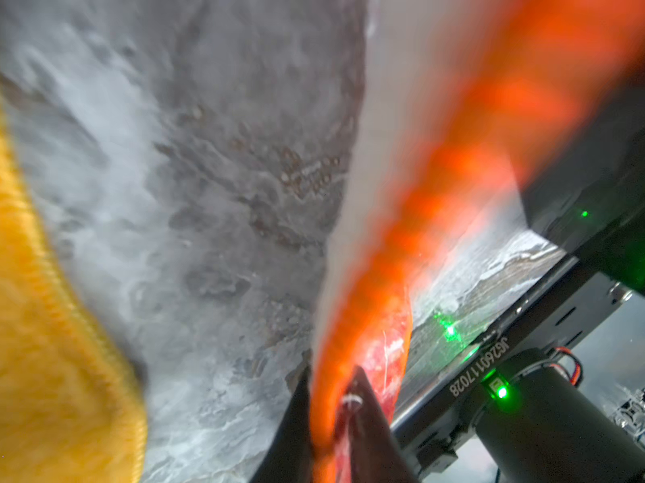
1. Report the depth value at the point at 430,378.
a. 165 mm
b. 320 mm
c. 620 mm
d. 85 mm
a.
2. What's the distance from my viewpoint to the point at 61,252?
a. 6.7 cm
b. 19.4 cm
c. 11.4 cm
a.
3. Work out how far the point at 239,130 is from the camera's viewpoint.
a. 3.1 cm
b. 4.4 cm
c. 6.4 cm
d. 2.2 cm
c.
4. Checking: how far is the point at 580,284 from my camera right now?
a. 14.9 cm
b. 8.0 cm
a.
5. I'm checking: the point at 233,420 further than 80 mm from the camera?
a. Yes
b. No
a.
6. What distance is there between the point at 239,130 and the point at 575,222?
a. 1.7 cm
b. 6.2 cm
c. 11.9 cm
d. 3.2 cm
c.
